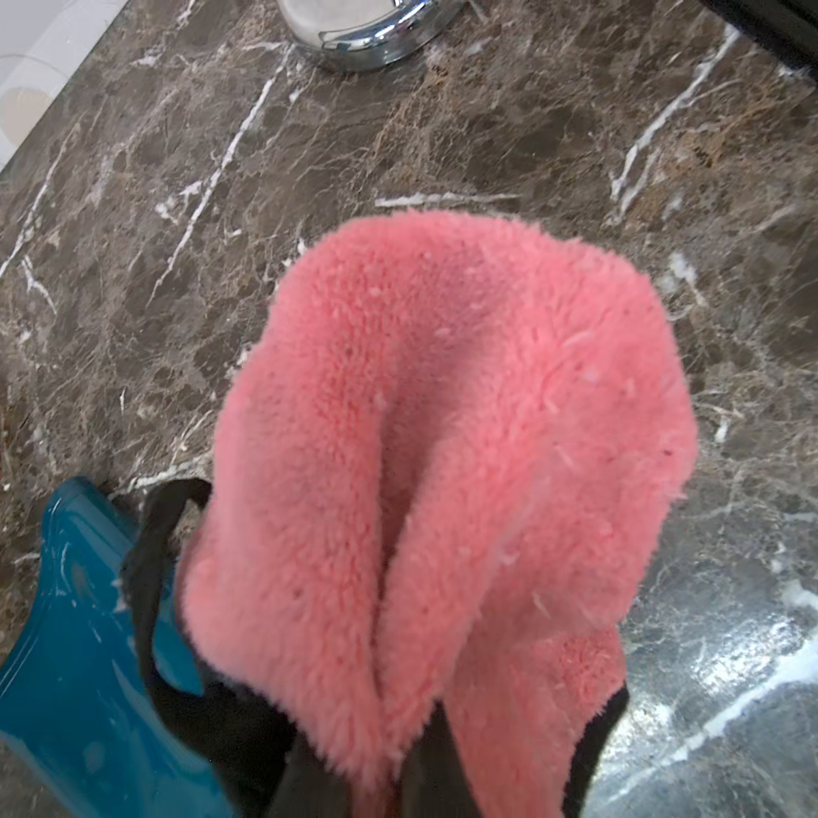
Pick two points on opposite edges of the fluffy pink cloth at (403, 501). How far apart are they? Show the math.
Actual size ≈ 8.9 cm
Edge pixels: (215, 440), (640, 578)
Size in the image = sqrt((640 - 215)^2 + (578 - 440)^2) = 447 px
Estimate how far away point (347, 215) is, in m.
0.29
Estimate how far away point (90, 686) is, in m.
0.30
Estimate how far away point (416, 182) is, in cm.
27.4
